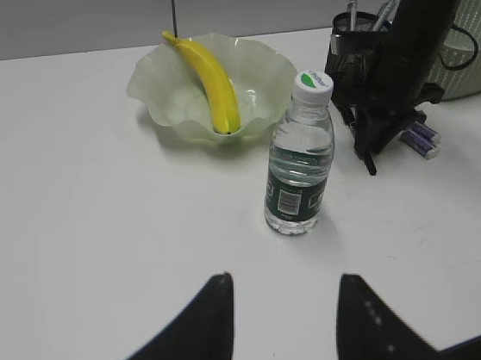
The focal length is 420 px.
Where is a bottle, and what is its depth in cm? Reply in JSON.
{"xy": [302, 146], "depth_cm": 35.8}
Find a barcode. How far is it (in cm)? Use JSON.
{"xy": [290, 201], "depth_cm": 39.9}
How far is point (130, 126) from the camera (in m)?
0.536
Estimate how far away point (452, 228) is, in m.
0.464
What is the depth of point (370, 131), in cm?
49.1
